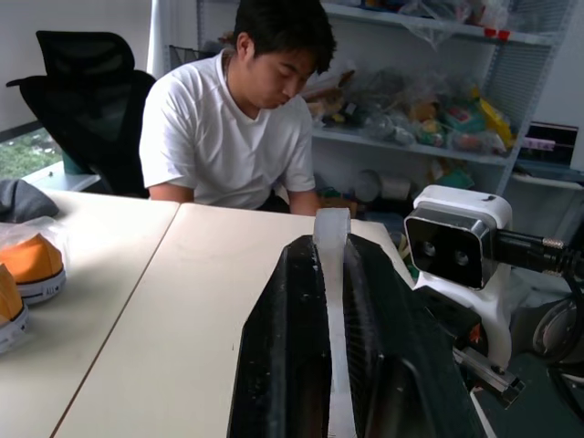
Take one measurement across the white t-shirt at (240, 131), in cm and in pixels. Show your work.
Actual span ≈ 43.9 cm
Edges: (143, 120), (310, 140)
Apparent span = √((310 - 143)² + (140 - 120)²) = 168 px
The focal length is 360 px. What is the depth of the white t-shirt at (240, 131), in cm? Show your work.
Depth = focal length · actual span / apparent span = 360 · 43.9 / 168 = 94.1 cm
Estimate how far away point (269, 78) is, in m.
0.779
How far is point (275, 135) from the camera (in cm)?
95.1
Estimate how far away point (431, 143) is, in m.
1.539
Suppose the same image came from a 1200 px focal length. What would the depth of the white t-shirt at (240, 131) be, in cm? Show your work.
Depth = focal length · actual span / apparent span = 1200 · 43.9 / 168 = 313.6 cm
